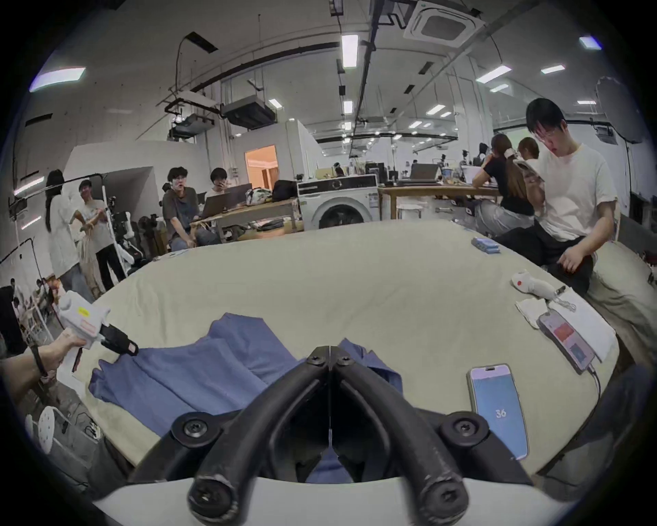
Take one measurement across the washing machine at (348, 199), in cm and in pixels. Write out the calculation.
Physical size ≈ 58.0 cm
Edges: (299, 206), (378, 196)
Size in pixels = √((378 - 299)² + (206 - 196)²) = 80 px
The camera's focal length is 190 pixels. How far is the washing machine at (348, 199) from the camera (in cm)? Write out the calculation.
Depth = focal length × physical size / size in pixels = 190 × 58.0 / 80 = 137.8 cm
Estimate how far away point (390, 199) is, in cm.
136.9
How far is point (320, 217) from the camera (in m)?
1.434
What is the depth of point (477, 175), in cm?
106.4
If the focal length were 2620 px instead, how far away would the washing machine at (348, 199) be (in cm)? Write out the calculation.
Depth = focal length × physical size / size in pixels = 2620 × 58.0 / 80 = 1899.5 cm
